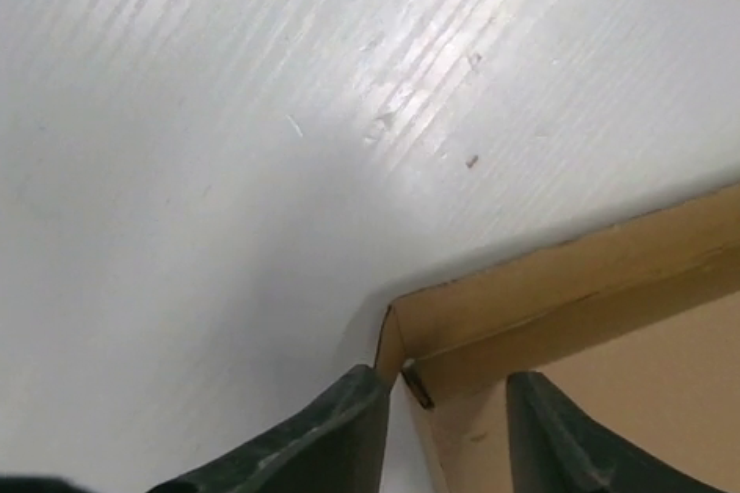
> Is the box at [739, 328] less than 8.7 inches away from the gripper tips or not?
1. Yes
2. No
1
